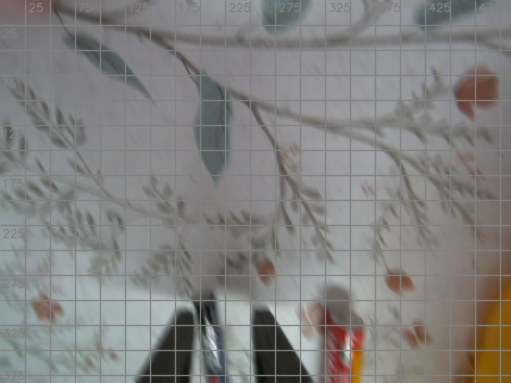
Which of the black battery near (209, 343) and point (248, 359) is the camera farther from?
The farther one is point (248, 359).
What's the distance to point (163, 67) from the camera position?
About 8.8 centimetres.
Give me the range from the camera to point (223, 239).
It's 10.2 centimetres away.
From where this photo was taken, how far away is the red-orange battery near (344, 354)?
The depth is 10.0 centimetres.
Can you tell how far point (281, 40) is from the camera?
8.9 centimetres from the camera.
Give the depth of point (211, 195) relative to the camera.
About 9.8 centimetres.
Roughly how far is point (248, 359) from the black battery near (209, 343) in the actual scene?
About 4.8 centimetres, straight-line.
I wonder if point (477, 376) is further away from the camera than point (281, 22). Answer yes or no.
yes
